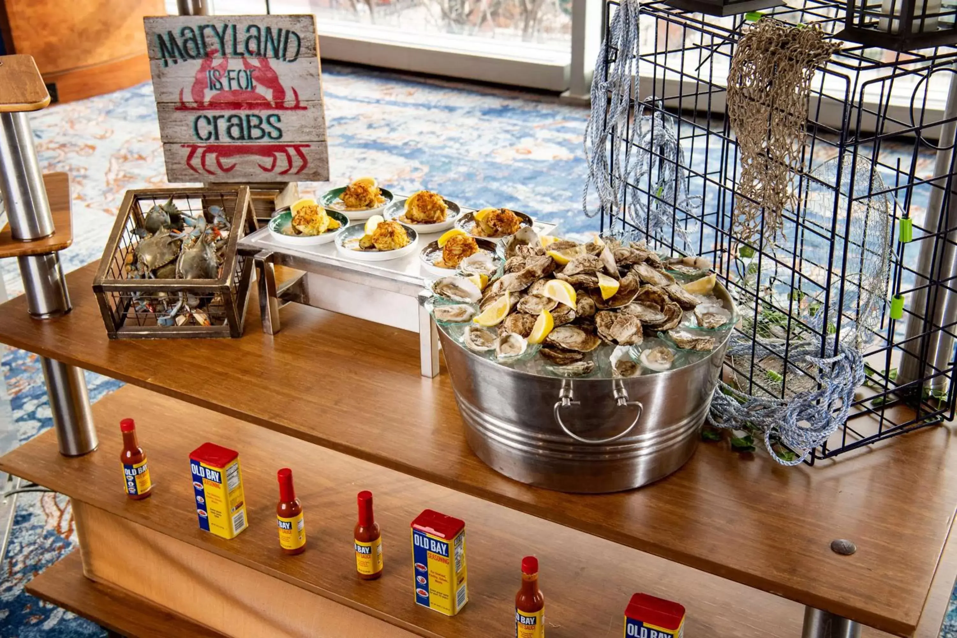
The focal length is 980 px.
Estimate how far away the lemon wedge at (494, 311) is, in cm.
128.0
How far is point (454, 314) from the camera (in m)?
1.312
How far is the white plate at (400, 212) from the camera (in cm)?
178.8
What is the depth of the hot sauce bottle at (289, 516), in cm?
163.5
